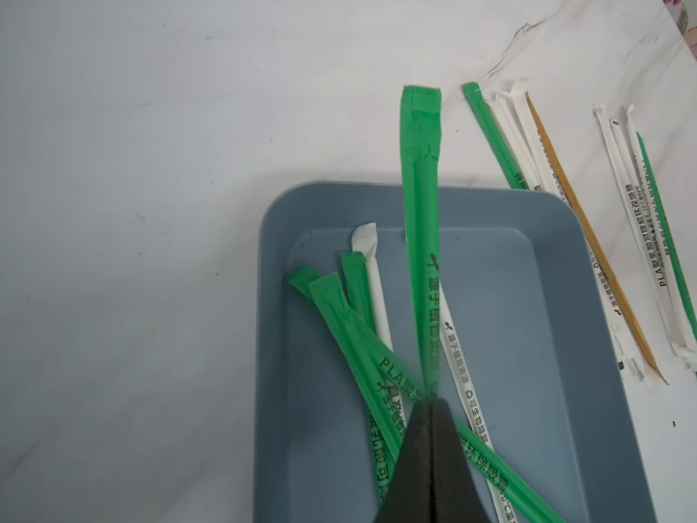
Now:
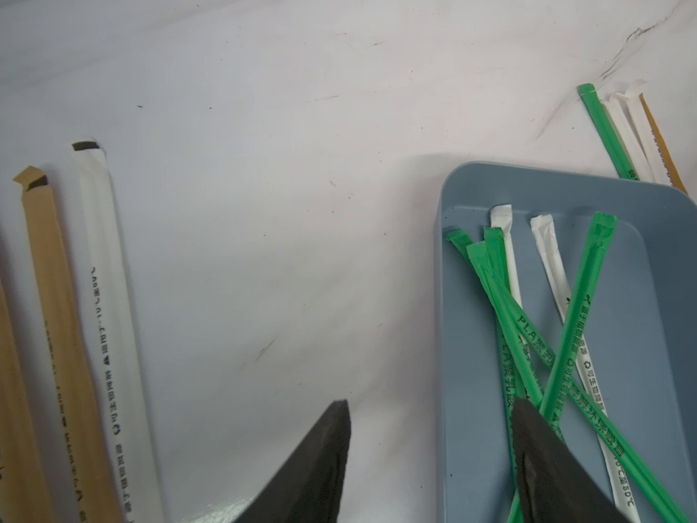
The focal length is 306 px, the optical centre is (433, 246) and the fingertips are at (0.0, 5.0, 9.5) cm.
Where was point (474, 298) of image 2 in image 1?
[328, 344]
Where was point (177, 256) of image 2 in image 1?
out of view
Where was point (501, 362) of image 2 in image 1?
[366, 416]
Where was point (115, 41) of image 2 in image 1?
out of view
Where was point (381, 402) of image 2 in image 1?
[204, 491]
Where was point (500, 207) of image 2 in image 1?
[363, 227]
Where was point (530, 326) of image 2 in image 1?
[397, 367]
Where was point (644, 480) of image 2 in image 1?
[532, 509]
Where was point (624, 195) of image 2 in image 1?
[502, 204]
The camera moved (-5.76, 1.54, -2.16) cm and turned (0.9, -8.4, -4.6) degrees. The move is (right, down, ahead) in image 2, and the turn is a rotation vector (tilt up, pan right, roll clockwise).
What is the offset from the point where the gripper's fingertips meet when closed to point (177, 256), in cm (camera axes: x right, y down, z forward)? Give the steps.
In image 1: out of view, so can't triangulate
Depth ≈ 16.1 cm
Right of the camera = (x - centre x) × depth / focal length = (177 - 433) × 16.1 / 306 = -13.5 cm
Down from the camera = (y - centre y) × depth / focal length = (256 - 246) × 16.1 / 306 = 0.5 cm
From the fingertips = (right, down, depth) - fingertips = (-13.5, 0.5, 16.1) - (0.0, 5.0, 9.5) = (-13.5, -4.5, 6.6) cm
Between the fingers? no
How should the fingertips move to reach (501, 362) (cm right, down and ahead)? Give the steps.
In image 1: (366, 416)
Lens distortion: small
Corrected for the turn = (366, 416) rotated by (-0.9, 8.4, 4.6) degrees = (398, 414)
Disparity in x = 398 - 501 = -103 px
Pixels from centre = 398 - 433 = -35 px
Depth = (focal length × move right - pixels from centre × move ahead) / disparity = (306 × (-5.76) - (-35) × (-2.16)) / (-103) = (-1762.56 - 75.6) / (-103) = -1838.16 / (-103) = 17.8 cm
Right of the camera ≈ 4.0 cm
Down from the camera ≈ 6.3 cm
From the fingertips = (right, down, depth) - fingertips = (4.0, 6.3, 17.8) - (0.0, 5.0, 9.5) = (4.0, 1.3, 8.3) cm
Between the fingers? no
